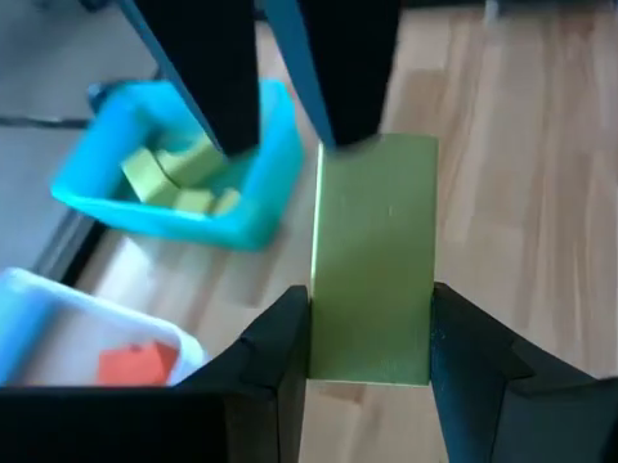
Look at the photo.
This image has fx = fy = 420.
The z-distance from the camera to the point at [556, 292] is 241 mm.
The teal bin @ [192, 167] sits 371 mm from the camera.
In this photo, of the yellow-green bar block @ [372, 257] and the point at [268, 162], the one closer to the camera is the yellow-green bar block @ [372, 257].
The point at [121, 35] lies at roughly 2419 mm from the camera.
The estimated depth of the point at [289, 116] from the camera is 324 mm.
